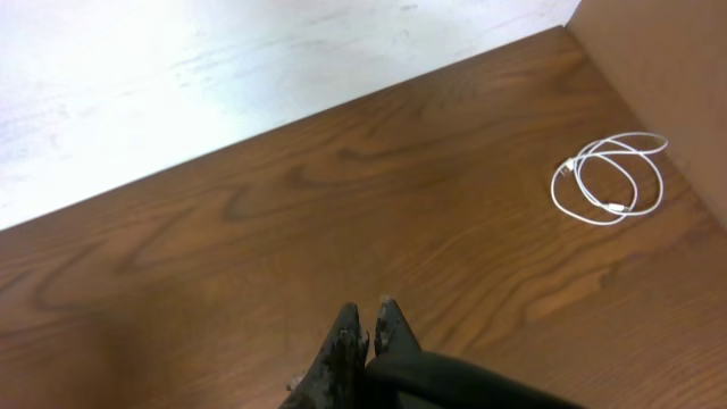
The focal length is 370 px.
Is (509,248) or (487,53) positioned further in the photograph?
(487,53)

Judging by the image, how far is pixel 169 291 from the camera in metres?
0.436

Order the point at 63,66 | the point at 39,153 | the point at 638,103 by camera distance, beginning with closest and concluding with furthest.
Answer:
the point at 63,66 → the point at 39,153 → the point at 638,103

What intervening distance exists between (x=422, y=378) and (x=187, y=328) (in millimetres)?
439

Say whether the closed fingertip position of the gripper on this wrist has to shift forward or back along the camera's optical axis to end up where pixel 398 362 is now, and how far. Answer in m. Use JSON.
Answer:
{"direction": "back", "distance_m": 0.036}

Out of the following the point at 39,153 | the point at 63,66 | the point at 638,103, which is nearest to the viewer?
the point at 63,66

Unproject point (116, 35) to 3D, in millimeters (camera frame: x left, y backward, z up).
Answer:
(205, -307, 140)

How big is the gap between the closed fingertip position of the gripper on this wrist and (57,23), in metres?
0.343

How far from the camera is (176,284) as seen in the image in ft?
1.440

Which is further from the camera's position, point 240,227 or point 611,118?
point 611,118

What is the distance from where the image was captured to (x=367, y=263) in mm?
444

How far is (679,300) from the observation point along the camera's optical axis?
1.384ft

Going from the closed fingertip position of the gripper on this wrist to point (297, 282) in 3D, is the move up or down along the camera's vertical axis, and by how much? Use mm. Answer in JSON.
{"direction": "down", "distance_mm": 60}

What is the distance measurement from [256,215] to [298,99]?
0.158m

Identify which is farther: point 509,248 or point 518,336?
point 509,248

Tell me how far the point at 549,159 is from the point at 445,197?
0.151 metres

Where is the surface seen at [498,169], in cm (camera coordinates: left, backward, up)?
(-18.1, -48.4, 4.3)

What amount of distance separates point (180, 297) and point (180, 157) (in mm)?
179

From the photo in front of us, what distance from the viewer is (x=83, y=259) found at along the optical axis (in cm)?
45.1

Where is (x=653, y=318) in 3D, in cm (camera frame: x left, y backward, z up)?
(-33.5, -41.6, -13.2)

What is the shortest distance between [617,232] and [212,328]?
0.499 m

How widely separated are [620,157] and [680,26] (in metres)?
0.158

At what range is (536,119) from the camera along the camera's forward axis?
50.9 centimetres

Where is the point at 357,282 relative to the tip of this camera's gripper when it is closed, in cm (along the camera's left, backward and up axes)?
(0.3, -34.2, -5.9)

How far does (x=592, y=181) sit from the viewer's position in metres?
0.475

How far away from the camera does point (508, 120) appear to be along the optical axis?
50.9 centimetres

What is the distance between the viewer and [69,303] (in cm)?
43.3
